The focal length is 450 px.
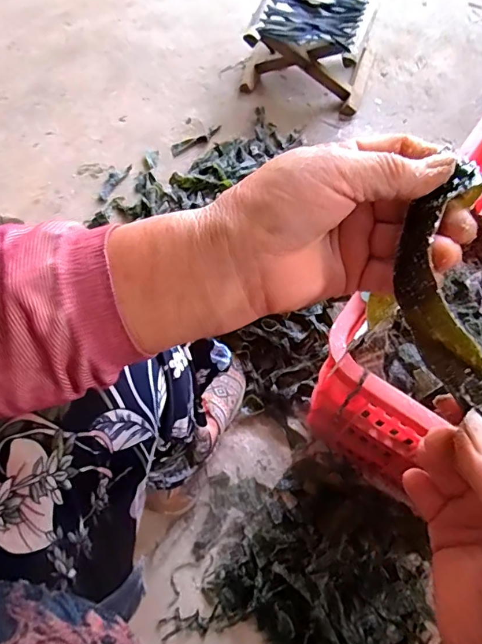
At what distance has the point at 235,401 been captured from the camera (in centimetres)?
64.6

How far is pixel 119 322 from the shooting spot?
0.206 m

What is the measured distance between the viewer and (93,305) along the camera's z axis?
202mm

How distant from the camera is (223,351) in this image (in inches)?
22.77

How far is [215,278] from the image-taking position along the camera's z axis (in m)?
0.202

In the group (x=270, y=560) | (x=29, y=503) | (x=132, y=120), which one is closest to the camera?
(x=29, y=503)

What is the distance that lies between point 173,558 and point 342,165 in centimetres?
56.6

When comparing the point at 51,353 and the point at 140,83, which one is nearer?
the point at 51,353

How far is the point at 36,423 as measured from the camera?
27.1 centimetres

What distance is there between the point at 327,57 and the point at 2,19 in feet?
2.600

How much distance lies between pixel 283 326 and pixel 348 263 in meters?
0.447

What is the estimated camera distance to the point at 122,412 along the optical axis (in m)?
0.296

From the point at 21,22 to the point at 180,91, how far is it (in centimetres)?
45.2

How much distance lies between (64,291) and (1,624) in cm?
17.4

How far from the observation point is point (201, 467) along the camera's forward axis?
591mm

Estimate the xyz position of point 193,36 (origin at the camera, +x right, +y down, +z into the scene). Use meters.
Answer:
(-0.113, -0.684, 1.077)

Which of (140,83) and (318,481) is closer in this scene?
(318,481)

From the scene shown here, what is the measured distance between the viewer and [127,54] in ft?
3.209

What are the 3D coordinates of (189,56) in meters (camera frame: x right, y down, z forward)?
(-0.117, -0.607, 1.032)

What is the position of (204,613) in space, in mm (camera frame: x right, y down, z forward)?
(-44, 359, 568)

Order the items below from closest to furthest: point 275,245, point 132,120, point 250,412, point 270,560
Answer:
point 275,245
point 270,560
point 250,412
point 132,120

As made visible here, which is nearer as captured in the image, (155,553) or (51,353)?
(51,353)

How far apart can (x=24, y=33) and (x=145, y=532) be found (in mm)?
1113
